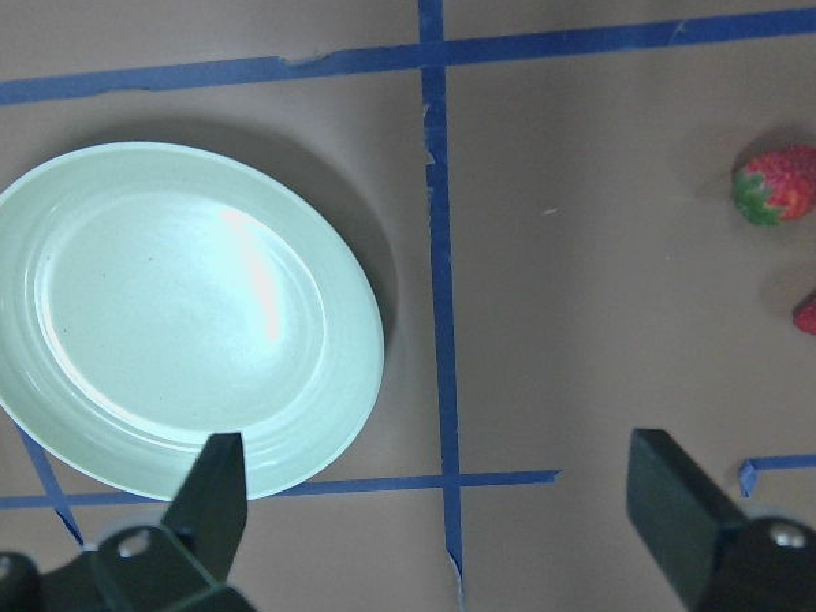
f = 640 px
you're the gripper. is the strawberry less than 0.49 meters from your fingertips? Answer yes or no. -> yes
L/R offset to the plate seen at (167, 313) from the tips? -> It's 0.124 meters to the left.
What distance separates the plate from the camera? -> Somewhere near 0.314 meters.
